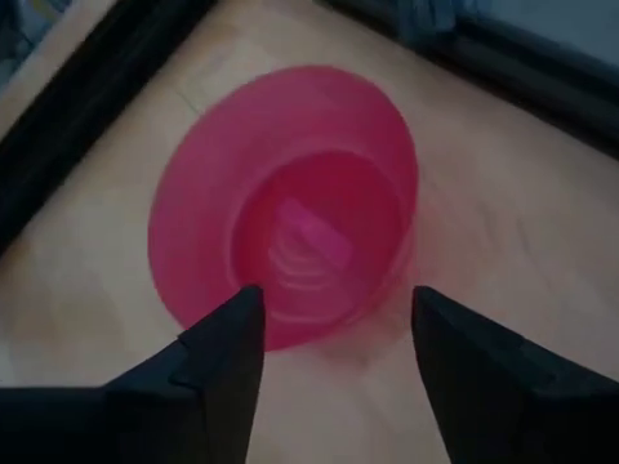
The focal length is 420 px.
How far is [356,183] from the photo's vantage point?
0.21m

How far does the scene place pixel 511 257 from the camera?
6.53 inches

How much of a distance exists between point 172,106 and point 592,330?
276mm

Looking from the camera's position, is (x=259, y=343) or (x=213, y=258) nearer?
(x=259, y=343)

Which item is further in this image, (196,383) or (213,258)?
(213,258)

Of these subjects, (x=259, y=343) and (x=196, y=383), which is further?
(x=259, y=343)

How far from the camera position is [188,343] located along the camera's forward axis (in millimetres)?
73

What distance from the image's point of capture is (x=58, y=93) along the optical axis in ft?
1.10

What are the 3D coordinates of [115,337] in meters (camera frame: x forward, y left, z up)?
(0.246, 0.116, -0.063)

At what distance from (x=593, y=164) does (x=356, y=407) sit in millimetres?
133

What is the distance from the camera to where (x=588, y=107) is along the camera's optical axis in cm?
15.9

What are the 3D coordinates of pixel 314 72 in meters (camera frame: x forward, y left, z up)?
(0.198, -0.002, 0.075)

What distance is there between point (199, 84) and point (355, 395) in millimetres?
228

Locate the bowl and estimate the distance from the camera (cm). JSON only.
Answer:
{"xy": [285, 245], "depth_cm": 21.3}

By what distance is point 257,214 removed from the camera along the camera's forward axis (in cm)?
22.4

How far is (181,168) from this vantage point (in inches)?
8.27

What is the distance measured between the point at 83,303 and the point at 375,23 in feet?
0.82

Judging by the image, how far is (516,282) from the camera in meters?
0.16
